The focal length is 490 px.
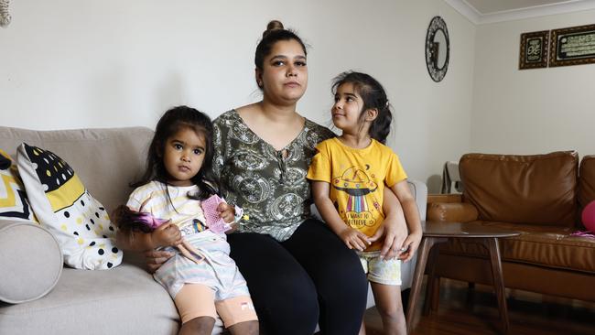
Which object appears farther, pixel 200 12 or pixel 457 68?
pixel 457 68

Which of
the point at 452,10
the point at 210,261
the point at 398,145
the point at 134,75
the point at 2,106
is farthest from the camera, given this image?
the point at 452,10

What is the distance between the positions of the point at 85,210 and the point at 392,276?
3.11ft

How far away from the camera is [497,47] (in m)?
5.36

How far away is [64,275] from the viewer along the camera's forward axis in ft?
3.99

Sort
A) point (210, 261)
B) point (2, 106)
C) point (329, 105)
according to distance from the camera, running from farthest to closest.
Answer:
point (329, 105)
point (2, 106)
point (210, 261)

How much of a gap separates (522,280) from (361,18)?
2025 mm

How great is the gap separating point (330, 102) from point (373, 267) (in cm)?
179

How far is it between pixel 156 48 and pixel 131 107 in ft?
0.94

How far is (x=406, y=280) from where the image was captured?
2340mm

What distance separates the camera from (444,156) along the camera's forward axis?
4906 mm

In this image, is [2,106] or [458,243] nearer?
[2,106]

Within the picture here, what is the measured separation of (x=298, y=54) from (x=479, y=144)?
4.38m

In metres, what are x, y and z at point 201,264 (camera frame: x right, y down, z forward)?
(-0.25, 0.25, 1.25)

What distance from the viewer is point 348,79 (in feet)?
5.61

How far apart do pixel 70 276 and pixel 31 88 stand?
0.87 m

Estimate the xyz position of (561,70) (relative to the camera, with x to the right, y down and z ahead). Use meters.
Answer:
(2.70, -1.00, 4.98)

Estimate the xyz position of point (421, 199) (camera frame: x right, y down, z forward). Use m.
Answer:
(0.58, 0.15, 2.28)

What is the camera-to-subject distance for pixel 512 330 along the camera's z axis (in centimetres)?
222

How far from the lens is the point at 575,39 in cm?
491

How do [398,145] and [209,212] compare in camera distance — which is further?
[398,145]

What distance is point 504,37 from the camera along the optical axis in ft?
17.4

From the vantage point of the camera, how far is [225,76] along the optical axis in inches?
96.8
